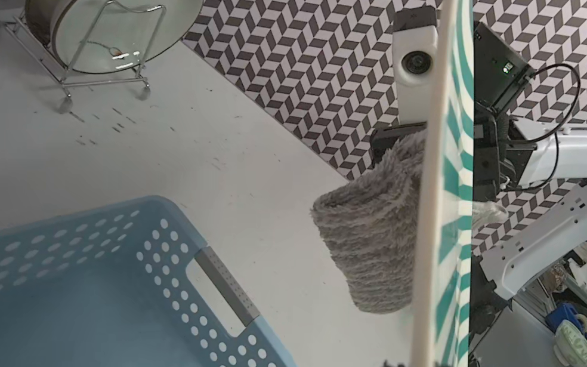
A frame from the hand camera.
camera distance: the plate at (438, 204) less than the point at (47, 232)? yes
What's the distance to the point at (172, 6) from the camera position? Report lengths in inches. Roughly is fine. 21
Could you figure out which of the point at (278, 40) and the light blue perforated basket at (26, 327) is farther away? point at (278, 40)
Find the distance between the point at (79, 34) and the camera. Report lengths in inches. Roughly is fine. 19
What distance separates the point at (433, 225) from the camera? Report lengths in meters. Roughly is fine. 0.08
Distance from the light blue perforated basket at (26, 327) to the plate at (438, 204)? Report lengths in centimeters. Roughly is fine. 39
